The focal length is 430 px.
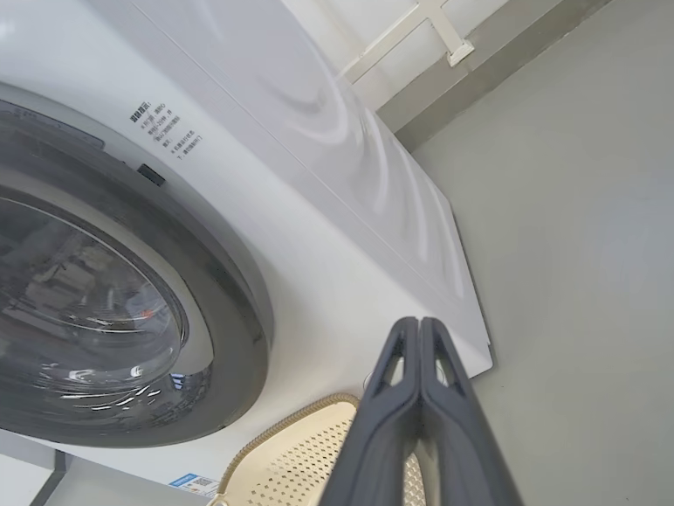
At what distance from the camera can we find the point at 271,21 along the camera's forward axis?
1.798 ft

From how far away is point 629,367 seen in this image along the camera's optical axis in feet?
1.31

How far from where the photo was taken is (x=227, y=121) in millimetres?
354

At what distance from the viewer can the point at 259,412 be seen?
1.972 ft

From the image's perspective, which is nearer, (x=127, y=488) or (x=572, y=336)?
(x=572, y=336)

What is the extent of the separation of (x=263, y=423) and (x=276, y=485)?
0.11 m

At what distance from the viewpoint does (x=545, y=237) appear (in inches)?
23.78

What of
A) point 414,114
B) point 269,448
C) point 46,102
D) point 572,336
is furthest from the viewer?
point 414,114

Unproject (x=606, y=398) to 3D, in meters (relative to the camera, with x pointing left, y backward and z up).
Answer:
(-0.278, -0.401, -0.151)

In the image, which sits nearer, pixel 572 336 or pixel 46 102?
pixel 46 102

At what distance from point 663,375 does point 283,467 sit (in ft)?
1.71

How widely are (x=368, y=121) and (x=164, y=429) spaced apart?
517 mm

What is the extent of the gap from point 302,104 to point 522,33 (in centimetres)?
71.3

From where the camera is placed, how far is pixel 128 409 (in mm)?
579

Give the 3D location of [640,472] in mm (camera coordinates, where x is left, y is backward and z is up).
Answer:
(-271, -339, -199)

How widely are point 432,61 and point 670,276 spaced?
0.85 metres

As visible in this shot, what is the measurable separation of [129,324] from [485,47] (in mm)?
955

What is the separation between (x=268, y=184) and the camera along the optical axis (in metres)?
0.37

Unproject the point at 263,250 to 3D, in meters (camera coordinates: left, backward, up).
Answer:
(0.068, -0.416, 0.002)

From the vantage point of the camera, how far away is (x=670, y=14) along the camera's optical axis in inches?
27.09

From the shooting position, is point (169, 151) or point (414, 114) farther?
point (414, 114)

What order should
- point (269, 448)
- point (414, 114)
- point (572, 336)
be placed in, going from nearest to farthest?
point (572, 336), point (269, 448), point (414, 114)

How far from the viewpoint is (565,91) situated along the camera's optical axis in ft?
2.58
